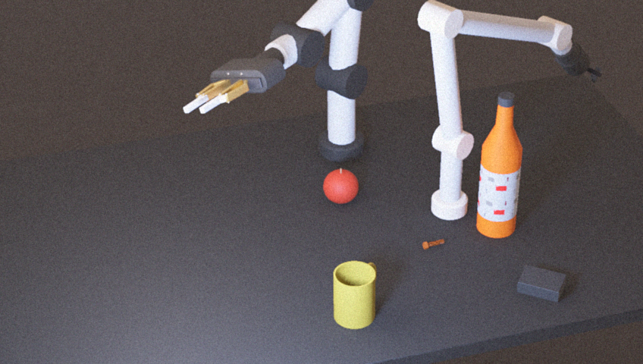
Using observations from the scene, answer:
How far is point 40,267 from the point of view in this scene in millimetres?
2318

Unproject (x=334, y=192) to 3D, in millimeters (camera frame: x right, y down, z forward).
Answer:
(27, 22, 2442)

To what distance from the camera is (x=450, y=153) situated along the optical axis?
234.1 cm

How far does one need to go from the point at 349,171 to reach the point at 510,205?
0.34m

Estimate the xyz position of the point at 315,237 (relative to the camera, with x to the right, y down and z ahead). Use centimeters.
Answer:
(-1.1, 11.0, 238.4)

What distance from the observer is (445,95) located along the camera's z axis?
2.26 m

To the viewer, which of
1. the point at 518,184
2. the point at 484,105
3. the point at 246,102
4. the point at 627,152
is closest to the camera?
the point at 518,184

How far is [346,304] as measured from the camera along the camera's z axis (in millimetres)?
2129

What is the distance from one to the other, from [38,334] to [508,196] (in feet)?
3.01

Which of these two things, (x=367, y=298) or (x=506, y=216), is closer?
(x=367, y=298)

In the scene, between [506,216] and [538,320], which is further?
[506,216]

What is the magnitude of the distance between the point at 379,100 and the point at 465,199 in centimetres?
171.5

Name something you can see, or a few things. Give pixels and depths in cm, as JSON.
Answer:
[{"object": "mug", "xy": [354, 294], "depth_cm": 211.3}]

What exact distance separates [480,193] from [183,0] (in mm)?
2681

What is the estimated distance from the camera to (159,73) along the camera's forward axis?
4.29 metres

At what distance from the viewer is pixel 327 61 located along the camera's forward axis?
8.284ft

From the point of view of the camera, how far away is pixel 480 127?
8.923ft

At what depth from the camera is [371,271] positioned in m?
2.15
